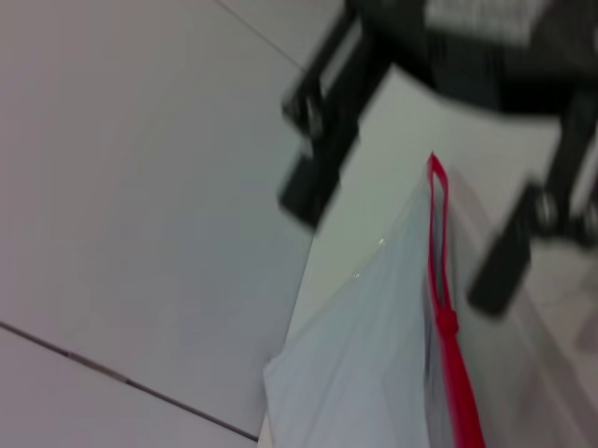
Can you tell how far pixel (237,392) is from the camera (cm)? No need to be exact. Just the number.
46
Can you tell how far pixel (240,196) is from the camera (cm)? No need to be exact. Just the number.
53
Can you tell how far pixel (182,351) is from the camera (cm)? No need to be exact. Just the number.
44
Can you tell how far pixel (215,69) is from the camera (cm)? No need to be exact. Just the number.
56
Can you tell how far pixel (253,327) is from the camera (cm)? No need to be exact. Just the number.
49
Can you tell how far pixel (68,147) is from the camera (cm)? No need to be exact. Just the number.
44
